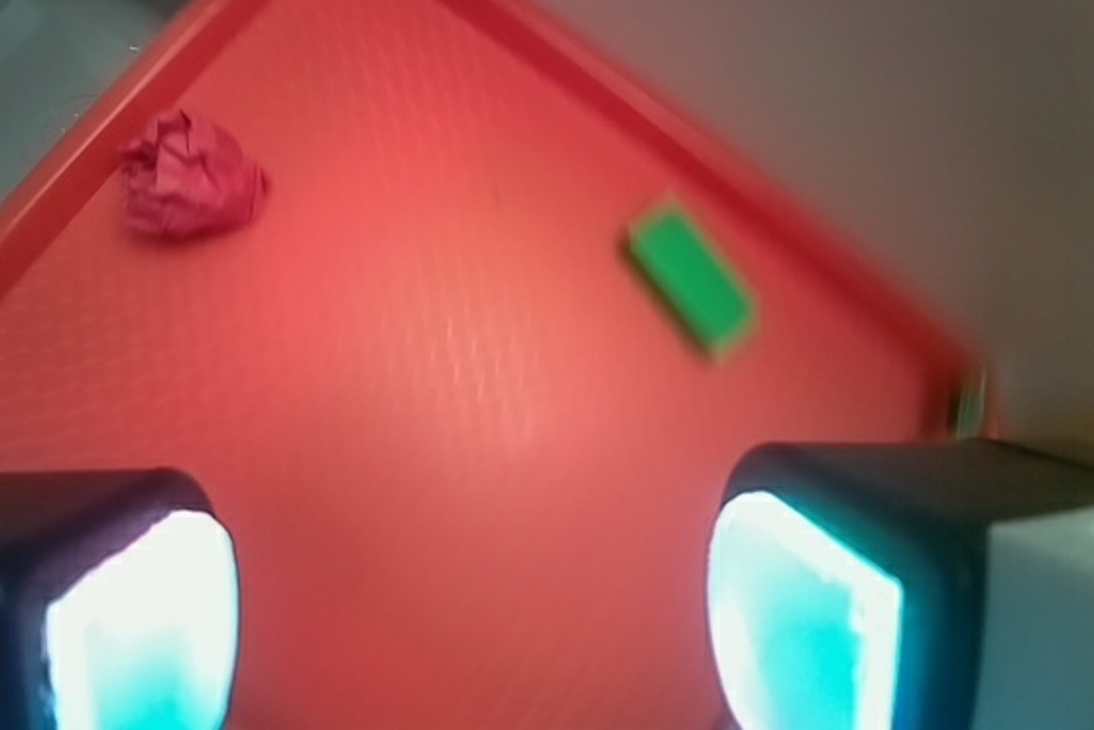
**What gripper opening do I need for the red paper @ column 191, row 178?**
about 4.6 centimetres

